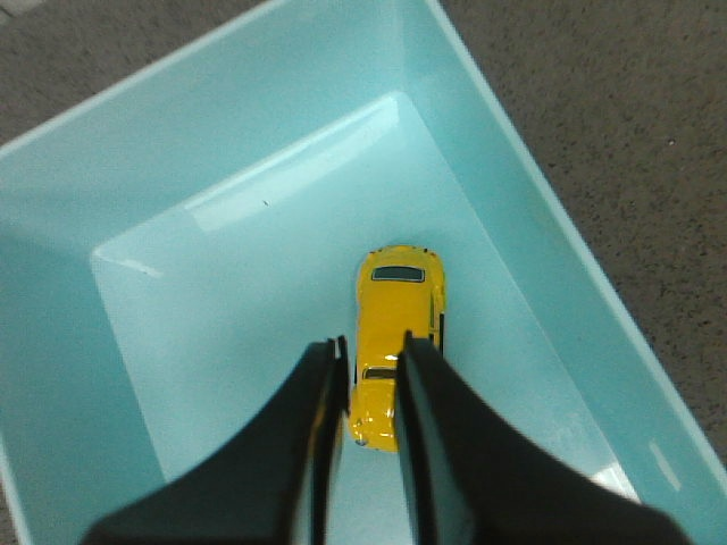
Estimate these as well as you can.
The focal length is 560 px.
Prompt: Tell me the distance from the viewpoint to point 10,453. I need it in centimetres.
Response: 22.3 cm

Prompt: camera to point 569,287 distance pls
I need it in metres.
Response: 0.228 m

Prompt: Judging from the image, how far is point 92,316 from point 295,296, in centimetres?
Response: 11.5 cm

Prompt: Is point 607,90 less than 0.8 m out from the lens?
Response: Yes

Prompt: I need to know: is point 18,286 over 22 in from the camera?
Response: No

